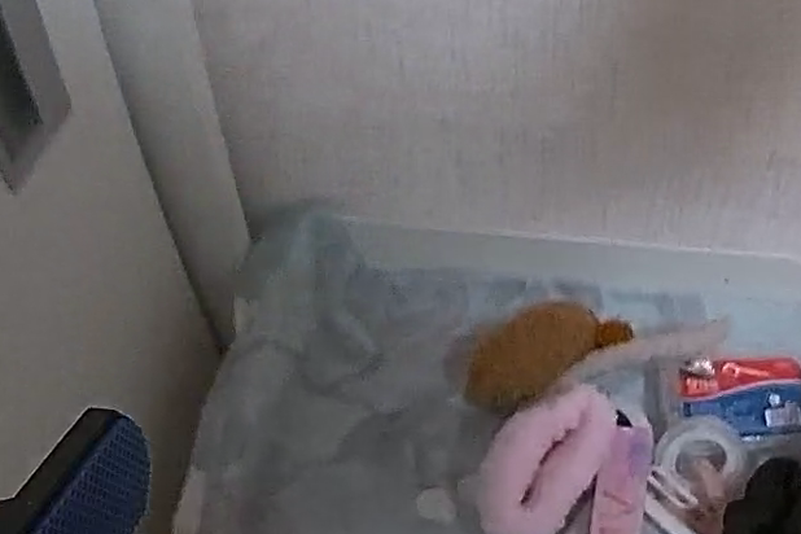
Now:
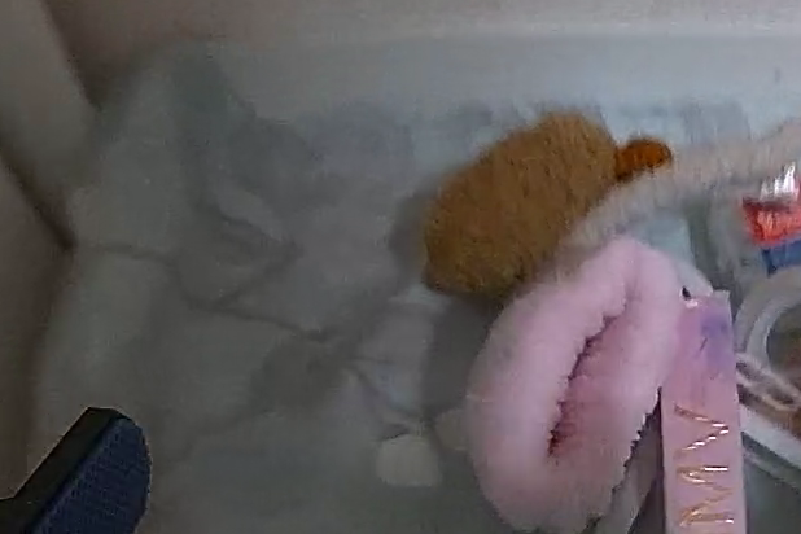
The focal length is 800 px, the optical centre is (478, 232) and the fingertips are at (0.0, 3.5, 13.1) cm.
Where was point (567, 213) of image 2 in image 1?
[557, 364]
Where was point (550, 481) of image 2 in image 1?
[519, 524]
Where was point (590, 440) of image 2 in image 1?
[547, 503]
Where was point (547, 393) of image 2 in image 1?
[525, 470]
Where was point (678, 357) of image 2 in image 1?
[609, 460]
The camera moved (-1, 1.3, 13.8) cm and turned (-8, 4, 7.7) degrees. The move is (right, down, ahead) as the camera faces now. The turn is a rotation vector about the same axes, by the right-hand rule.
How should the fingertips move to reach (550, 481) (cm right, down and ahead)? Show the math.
Same point in image 1: (519, 524)
Lens distortion: too large to triangulate
Estimated depth ≈ 19.6 cm
Right of the camera ≈ 1.8 cm
Down from the camera ≈ 6.3 cm
From the fingertips = (right, down, depth) - fingertips = (1.8, 6.3, 19.6) - (0.0, 3.5, 13.1) = (1.8, 2.8, 6.5) cm
Between the fingers? no
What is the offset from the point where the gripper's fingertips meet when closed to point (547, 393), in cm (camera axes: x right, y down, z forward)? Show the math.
Same point in image 1: (525, 470)
Lens distortion: too large to triangulate
Estimated depth ≈ 20.4 cm
Right of the camera = (x - centre x) * depth / focal length = (547 - 478) * 20.4 / 800 = 1.8 cm
Down from the camera = (y - centre y) * depth / focal length = (393 - 232) * 20.4 / 800 = 4.1 cm
From the fingertips = (right, down, depth) - fingertips = (1.8, 4.1, 20.4) - (0.0, 3.5, 13.1) = (1.8, 0.6, 7.3) cm
Between the fingers? no
